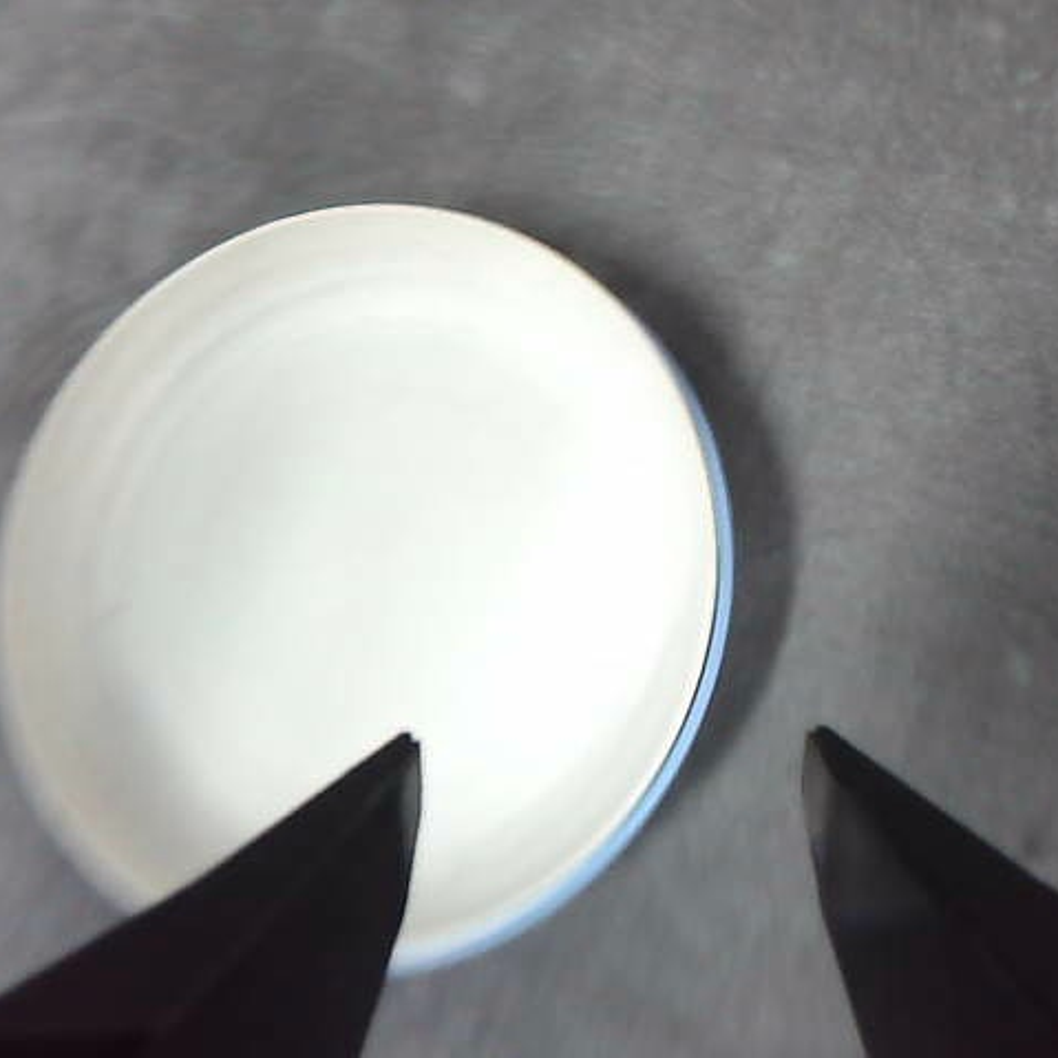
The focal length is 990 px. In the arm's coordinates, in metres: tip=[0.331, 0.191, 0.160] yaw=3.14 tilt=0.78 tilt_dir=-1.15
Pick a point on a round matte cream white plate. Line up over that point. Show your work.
Round matte cream white plate: pixel (378, 482)
Spot straight below the gripper: (813, 816)
Error right in the image ~ -0.119 m
Error up in the image ~ 0.094 m
Image right, in the arm's axes = (cos(yaw), sin(yaw)) = (cos(3.14), sin(3.14)) = (-1.000, 0.002)
Image up, in the arm's axes = (-sin(yaw), cos(yaw)) = (-0.002, -1.000)
Move = error right * image right + error up * image up = -0.119 * (-1.000, 0.002) + 0.094 * (-0.002, -1.000) = (0.119, -0.094) m
Target = tip + move = (0.331, 0.191) + (0.119, -0.094) = (0.450, 0.097) m
Length of the move = sqrt(0.119**2 + (-0.094)**2) = 0.152 m
Lined up before the move (within 0.02 m)? 0.152 >= 0.02, so no
